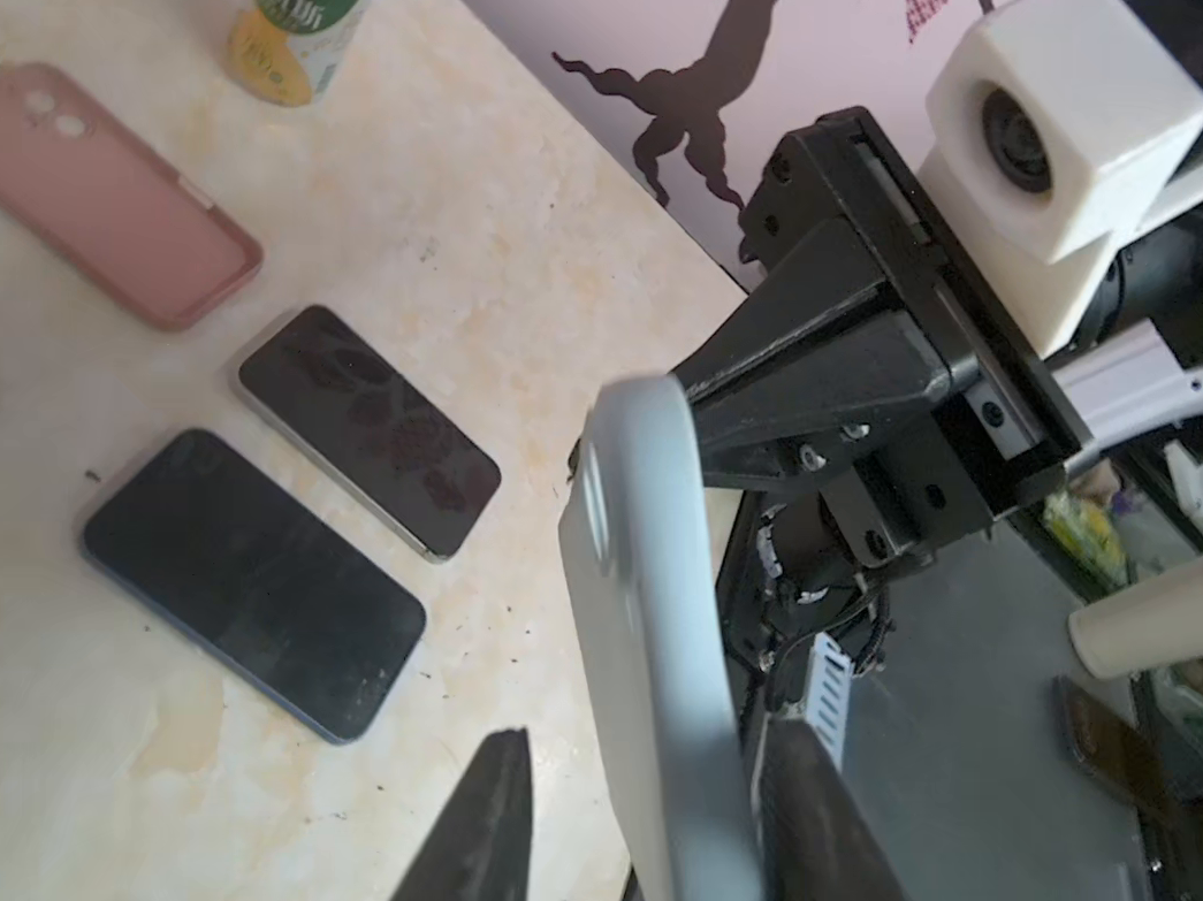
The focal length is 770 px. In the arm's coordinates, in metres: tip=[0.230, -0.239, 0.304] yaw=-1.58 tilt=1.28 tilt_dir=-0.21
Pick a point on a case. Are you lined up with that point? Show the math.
Case: pixel (651, 630)
Going straight down, the gripper lands at: (638, 772)
Gap right in the picture ≈ -0.005 m
Gap up in the picture ≈ 0.012 m
Picture right, in the arm's axes = (cos(yaw), sin(yaw)) = (cos(-1.58), sin(-1.58)) = (-0.009, -1.000)
Picture up, in the arm's axes = (-sin(yaw), cos(yaw)) = (1.000, -0.009)
Move = gap right · picture right + gap up · picture up = -0.005 · (-0.009, -1.000) + 0.012 · (1.000, -0.009) = (0.012, 0.005) m
Target = tip + move = (0.230, -0.239) + (0.012, 0.005) = (0.242, -0.234) m
Distance to move = √(0.012² + 0.005²) = 0.013 m
Lined up (within 0.02 m)? 0.013 < 0.02, so yes
